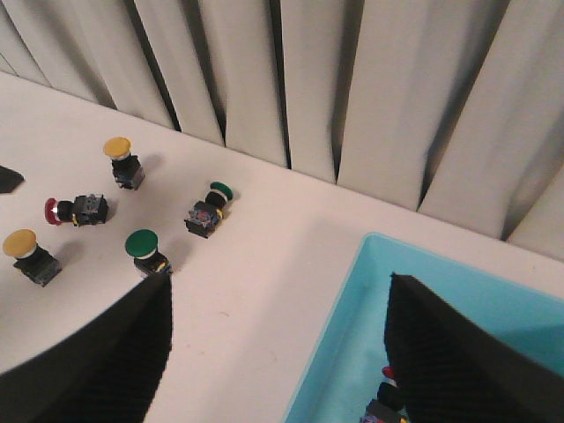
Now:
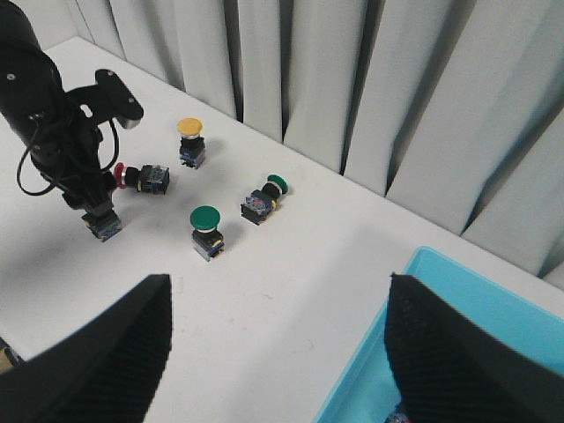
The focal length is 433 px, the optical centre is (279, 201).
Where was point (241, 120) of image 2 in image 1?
[179, 129]
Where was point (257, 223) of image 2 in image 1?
[206, 236]
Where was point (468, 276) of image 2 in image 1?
[419, 257]
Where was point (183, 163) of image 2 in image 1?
[121, 186]
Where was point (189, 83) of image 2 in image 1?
[117, 99]
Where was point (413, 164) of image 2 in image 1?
[353, 147]
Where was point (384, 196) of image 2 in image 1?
[335, 184]
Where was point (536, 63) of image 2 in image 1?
[445, 22]
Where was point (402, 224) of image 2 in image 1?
[356, 209]
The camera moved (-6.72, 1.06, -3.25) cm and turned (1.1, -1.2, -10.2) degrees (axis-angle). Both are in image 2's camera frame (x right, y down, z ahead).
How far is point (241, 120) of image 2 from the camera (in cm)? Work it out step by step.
Same point in image 1: (179, 129)
Lens distortion: small
Without the rotation = (179, 129) rotated by (-1.1, 1.2, 10.2) degrees = (202, 122)
Disparity in x = 202 - 241 = -39 px
Pixels from centre = 202 - 279 = -77 px
Depth = (focal length * move right - pixels from centre * move ahead) / disparity = (433 * (-6.72) - (-77) * (-3.25)) / (-39) = (-2909.76 - 250.25) / (-39) = -3160.01 / (-39) = 81.0 cm
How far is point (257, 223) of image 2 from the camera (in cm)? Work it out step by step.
Same point in image 1: (206, 236)
Lens distortion: small
Without the rotation = (206, 236) rotated by (-1.1, 1.2, 10.2) degrees = (209, 232)
Disparity in x = 209 - 257 = -48 px
Pixels from centre = 209 - 279 = -70 px
Depth = (focal length * move right - pixels from centre * move ahead) / disparity = (433 * (-6.72) - (-70) * (-3.25)) / (-48) = (-2909.76 - 227.5) / (-48) = -3137.26 / (-48) = 65.4 cm
